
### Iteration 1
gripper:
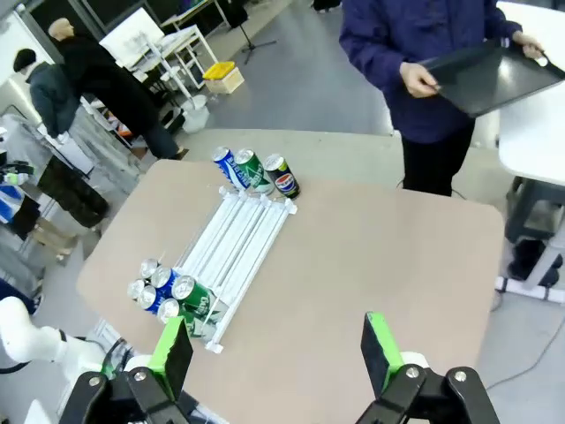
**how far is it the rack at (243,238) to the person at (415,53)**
around 60.4 centimetres

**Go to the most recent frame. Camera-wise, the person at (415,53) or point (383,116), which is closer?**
the person at (415,53)


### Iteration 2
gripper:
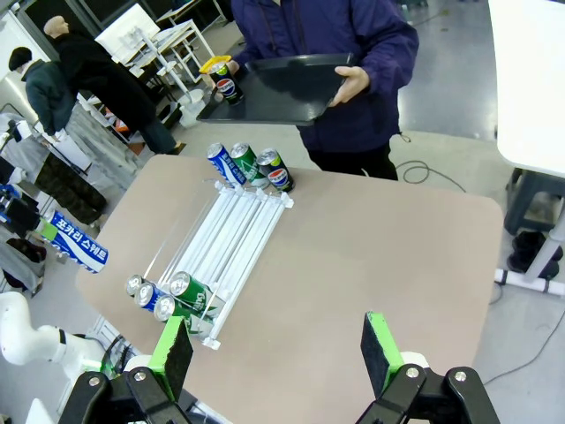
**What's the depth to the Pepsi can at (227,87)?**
around 68.9 centimetres

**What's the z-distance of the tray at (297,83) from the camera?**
around 66.2 centimetres

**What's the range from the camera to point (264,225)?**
around 74.6 centimetres

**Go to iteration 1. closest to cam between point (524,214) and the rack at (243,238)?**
the rack at (243,238)

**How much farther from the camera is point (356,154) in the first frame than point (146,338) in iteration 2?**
133.0 centimetres

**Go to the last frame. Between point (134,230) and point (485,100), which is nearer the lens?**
point (134,230)

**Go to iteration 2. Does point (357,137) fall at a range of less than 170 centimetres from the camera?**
yep

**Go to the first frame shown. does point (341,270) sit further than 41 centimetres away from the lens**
yep

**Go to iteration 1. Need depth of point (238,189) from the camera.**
around 87.6 centimetres

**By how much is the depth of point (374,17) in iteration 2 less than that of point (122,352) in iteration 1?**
30.2 centimetres

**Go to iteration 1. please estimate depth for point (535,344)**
around 105.0 centimetres

